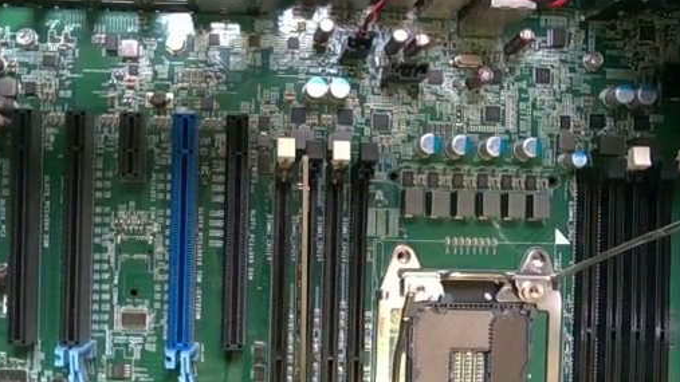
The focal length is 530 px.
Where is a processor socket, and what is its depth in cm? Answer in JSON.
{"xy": [464, 370], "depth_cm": 21.6}
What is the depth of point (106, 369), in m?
0.211
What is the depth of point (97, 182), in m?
0.211
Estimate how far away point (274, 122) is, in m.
0.214
